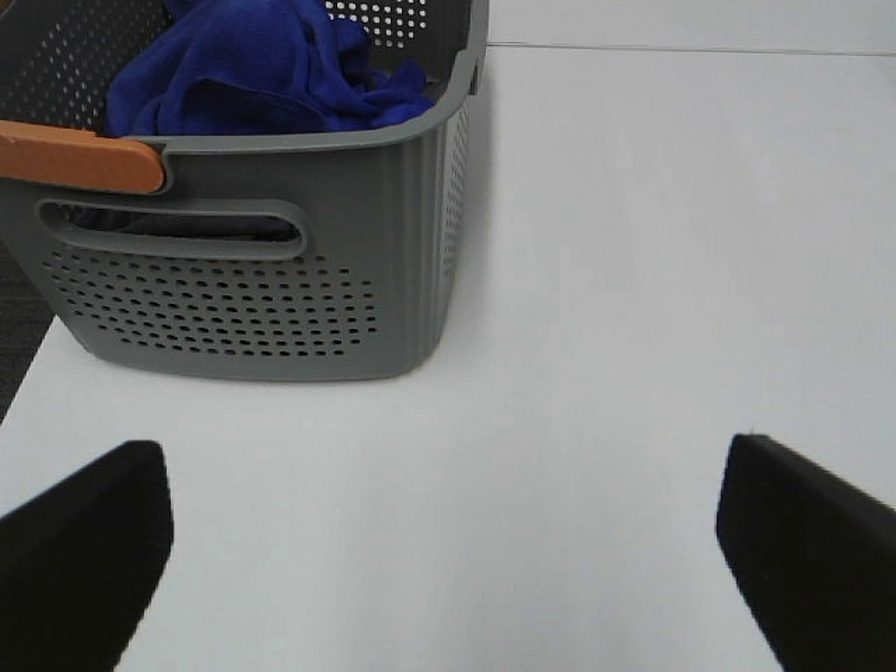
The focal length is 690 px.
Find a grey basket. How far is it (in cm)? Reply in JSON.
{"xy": [280, 294], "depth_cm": 35.3}
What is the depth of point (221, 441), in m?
0.401
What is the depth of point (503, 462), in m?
0.394
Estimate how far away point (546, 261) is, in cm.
49.7
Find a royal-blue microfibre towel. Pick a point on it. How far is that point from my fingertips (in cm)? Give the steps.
Where the fingertips would meet: at (444, 487), depth ≈ 12.1 cm
Royal-blue microfibre towel: at (252, 70), depth ≈ 48.5 cm
Forward = object depth - fingertip depth = 48.5 - 12.1 = 36.4 cm
Right of the fingertips ≈ -13.4 cm
Down from the fingertips ≈ -19.6 cm
Total distance = √(forward² + right² + down²) = √(36.4² + (-13.4)² + (-19.6)²) = 43.5 cm
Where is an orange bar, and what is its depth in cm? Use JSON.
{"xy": [77, 157], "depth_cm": 27.4}
